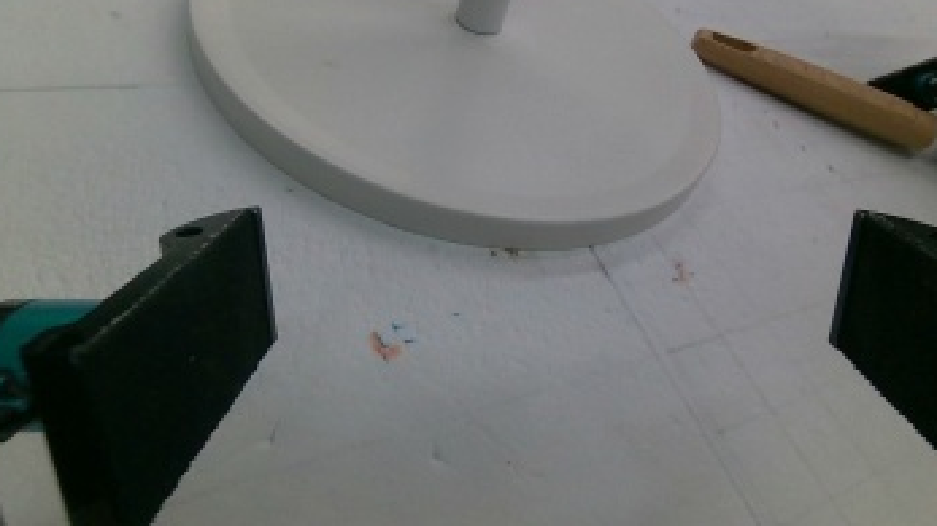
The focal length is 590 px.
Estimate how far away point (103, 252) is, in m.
0.138
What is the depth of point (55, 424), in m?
0.052
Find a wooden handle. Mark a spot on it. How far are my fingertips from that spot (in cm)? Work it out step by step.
Where the fingertips would meet: at (547, 235), depth ~ 11.2 cm
Wooden handle: at (811, 87), depth ~ 28.5 cm
Ahead = object depth - fingertip depth = 28.5 - 11.2 = 17.3 cm
Right of the fingertips ~ 14.6 cm
Down from the fingertips ~ -6.2 cm
Straight-line distance = sqrt(ahead**2 + right**2 + down**2) = sqrt(17.3**2 + 14.6**2 + (-6.2)**2) = 23.5 cm
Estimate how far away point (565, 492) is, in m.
0.129
